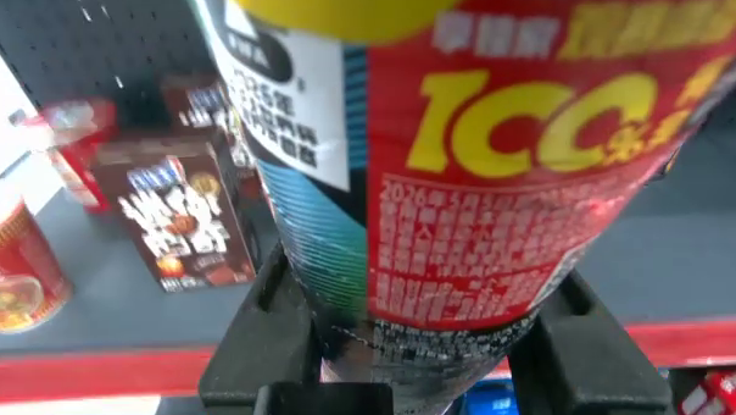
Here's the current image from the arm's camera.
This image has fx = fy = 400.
Tell me how far into the scene the surface at (343, 228) sits, measured from the camera. Use a full sentence.
In camera coordinates, the surface at (343, 228) has a depth of 5.2 centimetres.
how much deeper in the frame is the surface at (138, 82) than the surface at (723, 245)
Use a full sentence.
With the surface at (723, 245) set to zero depth, the surface at (138, 82) sits at 7.6 centimetres.
I need to know: is the surface at (166, 27) nearer the camera than the surface at (490, 264) is? Write 1 for yes and 0 for no.
0
Can you tell how far the surface at (211, 397) is from the camera? Use a full sentence.
The surface at (211, 397) sits 6.7 centimetres from the camera.
What is the distance between the camera and the surface at (121, 144)? Use a full sentence.
The camera depth at the surface at (121, 144) is 29.7 centimetres.
